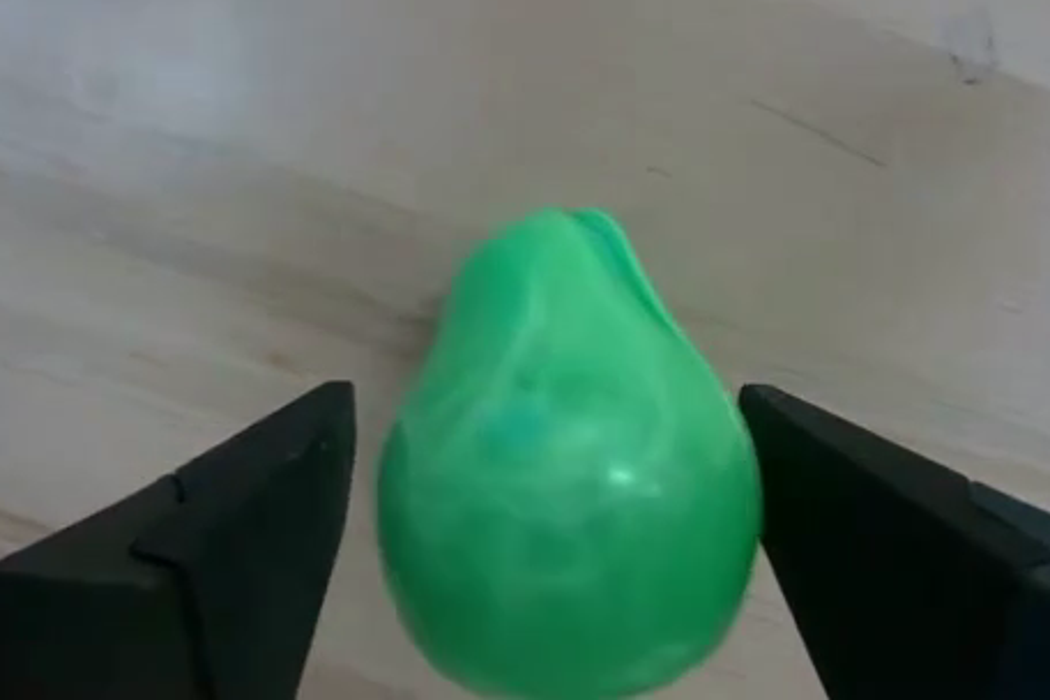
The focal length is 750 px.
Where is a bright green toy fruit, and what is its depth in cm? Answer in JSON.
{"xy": [567, 500], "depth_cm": 7.7}
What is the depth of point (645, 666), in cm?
8.1
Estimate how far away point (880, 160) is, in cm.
11.4
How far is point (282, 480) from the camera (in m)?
0.075
